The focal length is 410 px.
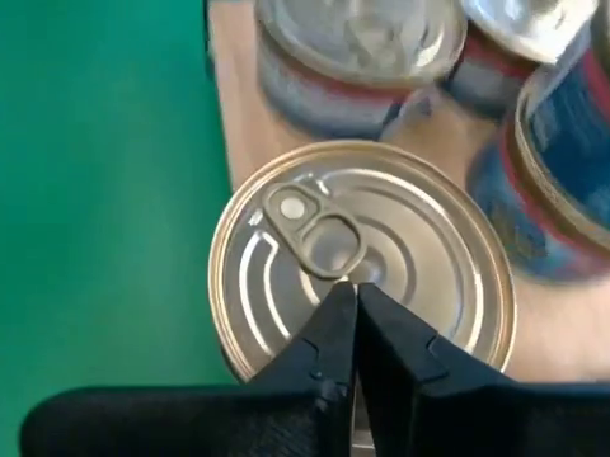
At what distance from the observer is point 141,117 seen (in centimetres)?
22.0

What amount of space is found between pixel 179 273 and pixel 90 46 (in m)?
0.147

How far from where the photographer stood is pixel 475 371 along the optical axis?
6.1 cm

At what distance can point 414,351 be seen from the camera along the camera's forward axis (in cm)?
6.7

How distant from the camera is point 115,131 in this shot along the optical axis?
8.40 inches

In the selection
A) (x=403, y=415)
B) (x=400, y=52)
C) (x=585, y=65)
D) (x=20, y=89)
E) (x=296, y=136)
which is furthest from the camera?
(x=20, y=89)

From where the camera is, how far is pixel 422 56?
150mm

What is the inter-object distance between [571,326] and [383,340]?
0.423 feet

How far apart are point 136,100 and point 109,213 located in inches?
2.70

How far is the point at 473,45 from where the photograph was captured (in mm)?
173

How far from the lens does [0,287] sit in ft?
0.568

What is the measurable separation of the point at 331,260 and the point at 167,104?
6.27 inches

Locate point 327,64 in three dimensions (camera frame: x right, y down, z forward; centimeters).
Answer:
(0.8, -5.8, 14.3)

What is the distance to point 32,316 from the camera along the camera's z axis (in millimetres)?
170

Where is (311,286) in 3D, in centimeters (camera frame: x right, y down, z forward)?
(0.2, 1.6, 11.2)

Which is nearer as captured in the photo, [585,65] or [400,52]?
[585,65]

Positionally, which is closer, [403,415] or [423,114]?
[403,415]

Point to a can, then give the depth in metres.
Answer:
(364, 274), 0.113 metres
